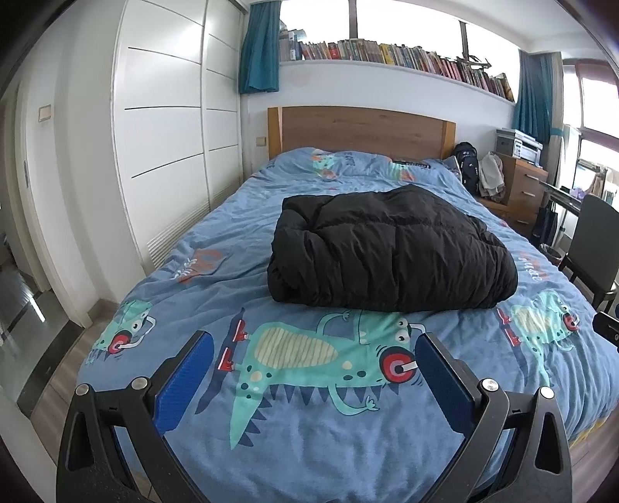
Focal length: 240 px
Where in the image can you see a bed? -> [294, 433]
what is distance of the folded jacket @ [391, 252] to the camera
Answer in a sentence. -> The distance between the lens and the folded jacket @ [391, 252] is 39.3 centimeters.
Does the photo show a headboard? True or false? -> True
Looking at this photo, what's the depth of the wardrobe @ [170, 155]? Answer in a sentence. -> The depth of the wardrobe @ [170, 155] is 94.3 centimeters.
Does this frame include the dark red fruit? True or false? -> False
